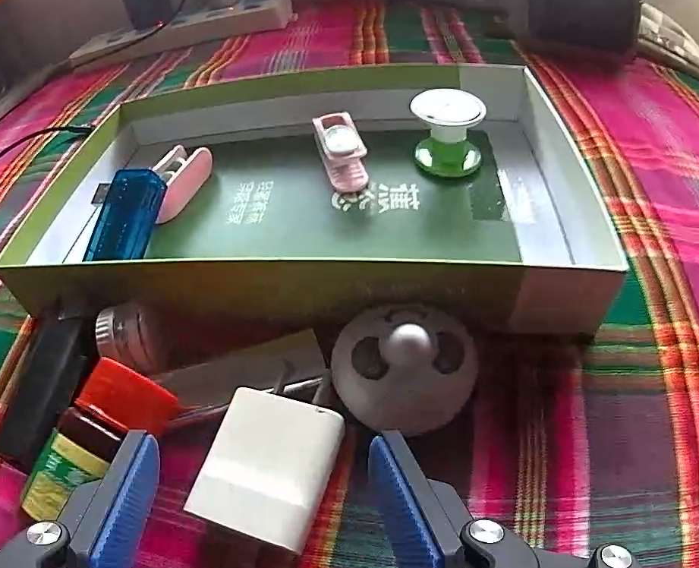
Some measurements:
Prompt: Estimate the distance that separates the green-and-white spool at pixel 449,129 and the white round fan at pixel 404,364. Tell me briefly.
Response: That's roughly 0.121 meters.

Prompt: Estimate depth: the blue case at pixel 127,213. Tell me briefly.
Response: It's 0.185 meters away.

Prompt: farther from camera: the point at 14,344 or the pink clip at pixel 182,178? Tell me briefly.
Response: The pink clip at pixel 182,178 lies farther out.

Prompt: Let me know the depth of the flat tan box at pixel 254,364. Tell me briefly.
Response: Its depth is about 0.149 meters.

Prompt: Is the gap between the camera and the green tray at pixel 307,288 smaller than 0.09 meters? (Y/N)
Response: N

Prompt: Out of the point at 543,146 and the white charger at pixel 266,474, which is closer in? Tell me briefly.
Response: That's the white charger at pixel 266,474.

Prompt: Give the depth of the bottle at pixel 92,433 relative to the camera. Tell me briefly.
Response: About 0.108 meters from the camera.

Prompt: depth of the power strip at pixel 186,22
Tell me briefly.
Response: Close to 0.420 meters.

